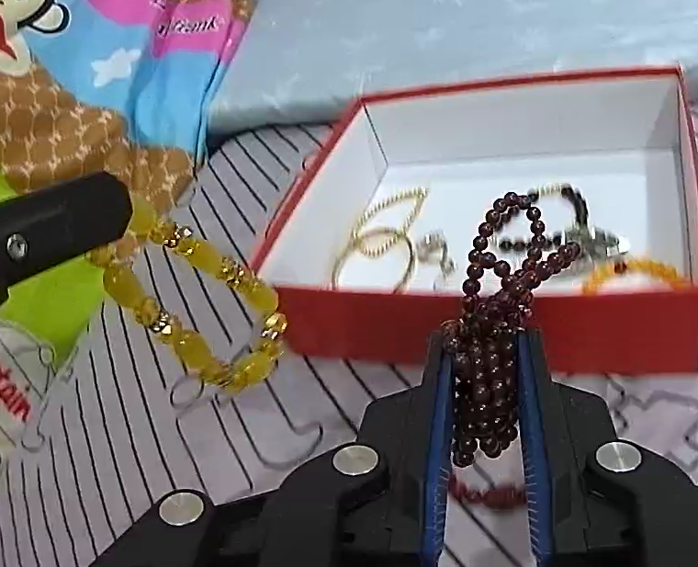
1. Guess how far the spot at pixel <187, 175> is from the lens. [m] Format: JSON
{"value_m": 0.562}
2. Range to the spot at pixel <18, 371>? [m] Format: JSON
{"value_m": 0.411}
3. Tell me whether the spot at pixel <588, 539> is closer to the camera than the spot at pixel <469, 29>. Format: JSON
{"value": true}
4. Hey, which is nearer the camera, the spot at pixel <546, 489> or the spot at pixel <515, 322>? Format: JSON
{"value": "spot at pixel <546, 489>"}
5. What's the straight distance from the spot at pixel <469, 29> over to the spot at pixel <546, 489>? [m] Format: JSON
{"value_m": 0.486}
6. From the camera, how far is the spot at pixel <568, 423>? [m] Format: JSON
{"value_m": 0.086}
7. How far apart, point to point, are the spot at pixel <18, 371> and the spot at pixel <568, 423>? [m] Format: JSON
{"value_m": 0.454}
